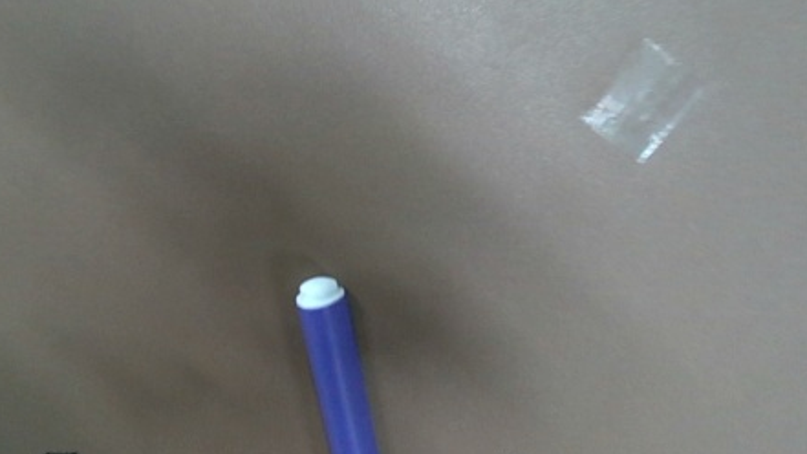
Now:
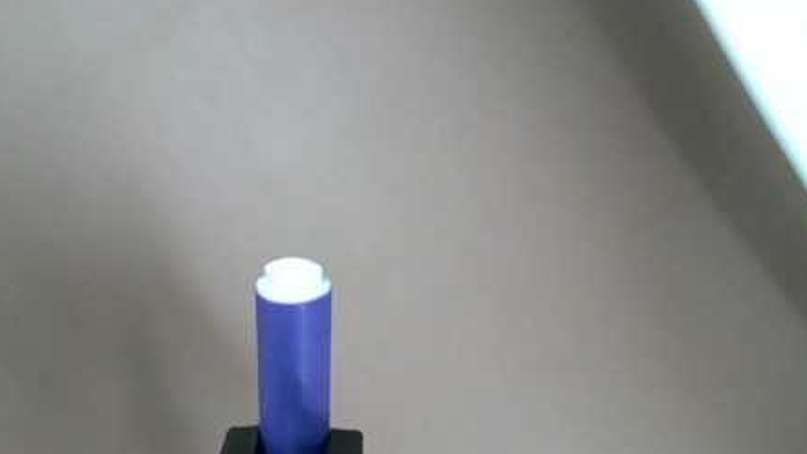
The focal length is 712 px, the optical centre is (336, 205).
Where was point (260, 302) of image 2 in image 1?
moved
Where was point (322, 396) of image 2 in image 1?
moved
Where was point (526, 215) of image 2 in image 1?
out of view
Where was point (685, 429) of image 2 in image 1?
out of view
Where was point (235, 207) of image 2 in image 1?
out of view
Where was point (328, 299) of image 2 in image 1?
moved
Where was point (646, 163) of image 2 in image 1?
out of view
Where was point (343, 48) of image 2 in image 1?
out of view
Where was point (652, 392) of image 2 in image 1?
out of view
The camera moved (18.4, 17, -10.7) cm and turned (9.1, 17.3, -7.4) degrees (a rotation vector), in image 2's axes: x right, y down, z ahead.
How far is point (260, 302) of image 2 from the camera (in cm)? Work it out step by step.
In image 1: it moved, so can't triangulate
Depth: about 14.7 cm
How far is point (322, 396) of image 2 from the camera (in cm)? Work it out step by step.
In image 1: it moved, so can't triangulate
Depth: about 15.4 cm
